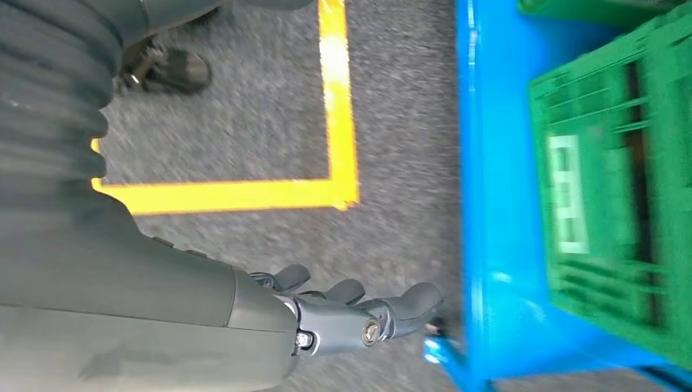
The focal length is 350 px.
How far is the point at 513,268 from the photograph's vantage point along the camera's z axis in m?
0.44

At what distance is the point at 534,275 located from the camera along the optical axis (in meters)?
0.44

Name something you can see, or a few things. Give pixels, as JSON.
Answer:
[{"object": "green plastic crates", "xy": [619, 205]}]

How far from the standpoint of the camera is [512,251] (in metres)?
0.44
